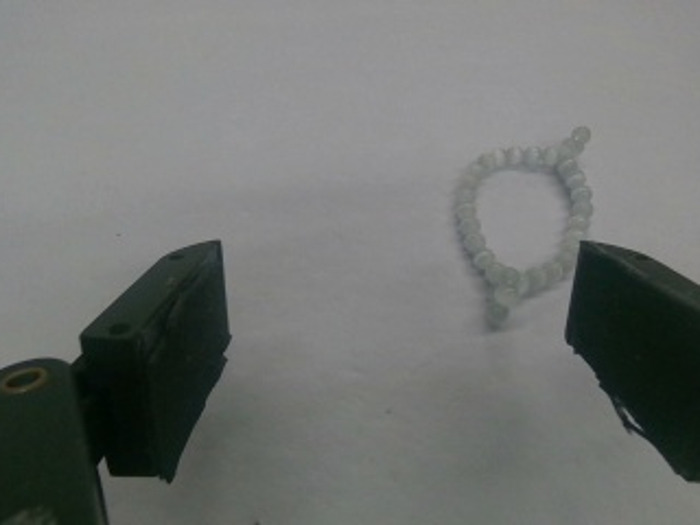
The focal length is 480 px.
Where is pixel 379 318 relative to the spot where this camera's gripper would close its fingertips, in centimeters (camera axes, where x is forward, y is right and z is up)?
(1.5, -0.2, -1.3)

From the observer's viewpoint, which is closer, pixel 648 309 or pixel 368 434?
pixel 648 309

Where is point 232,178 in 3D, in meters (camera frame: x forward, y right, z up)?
(0.150, -0.037, 0.027)

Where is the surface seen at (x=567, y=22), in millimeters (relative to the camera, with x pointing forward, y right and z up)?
(215, 99, 109)

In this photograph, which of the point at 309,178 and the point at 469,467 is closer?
the point at 469,467

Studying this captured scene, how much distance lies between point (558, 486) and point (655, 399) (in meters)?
0.045

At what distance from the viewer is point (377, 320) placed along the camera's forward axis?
12.7 cm

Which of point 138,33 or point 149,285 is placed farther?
point 138,33

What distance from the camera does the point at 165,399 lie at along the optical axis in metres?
0.071

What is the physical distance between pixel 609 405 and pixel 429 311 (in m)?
0.050

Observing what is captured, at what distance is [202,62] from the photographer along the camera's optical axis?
183mm

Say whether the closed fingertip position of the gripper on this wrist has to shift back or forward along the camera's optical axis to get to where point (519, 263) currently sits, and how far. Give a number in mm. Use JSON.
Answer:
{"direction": "forward", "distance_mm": 28}

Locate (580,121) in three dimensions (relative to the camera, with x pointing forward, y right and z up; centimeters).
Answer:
(17.8, 8.7, 5.3)

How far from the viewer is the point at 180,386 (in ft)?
0.248

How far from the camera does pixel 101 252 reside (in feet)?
0.435

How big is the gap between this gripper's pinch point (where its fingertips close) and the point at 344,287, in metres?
0.023

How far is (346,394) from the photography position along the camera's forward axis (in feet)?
0.378

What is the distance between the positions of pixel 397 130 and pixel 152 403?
0.129m

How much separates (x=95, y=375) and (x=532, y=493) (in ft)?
0.306

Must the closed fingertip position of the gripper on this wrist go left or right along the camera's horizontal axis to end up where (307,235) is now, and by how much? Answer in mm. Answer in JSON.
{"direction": "left", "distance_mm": 22}

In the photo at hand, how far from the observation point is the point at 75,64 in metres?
0.178

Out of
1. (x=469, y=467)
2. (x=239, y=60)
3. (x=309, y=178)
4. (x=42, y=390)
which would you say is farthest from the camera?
(x=239, y=60)

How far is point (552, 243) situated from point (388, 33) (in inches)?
4.60

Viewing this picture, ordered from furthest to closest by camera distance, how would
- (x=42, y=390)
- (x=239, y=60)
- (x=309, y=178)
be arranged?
(x=239, y=60) > (x=309, y=178) > (x=42, y=390)

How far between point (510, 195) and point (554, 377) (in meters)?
0.061

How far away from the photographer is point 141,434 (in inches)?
2.65

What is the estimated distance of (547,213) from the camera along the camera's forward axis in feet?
0.495
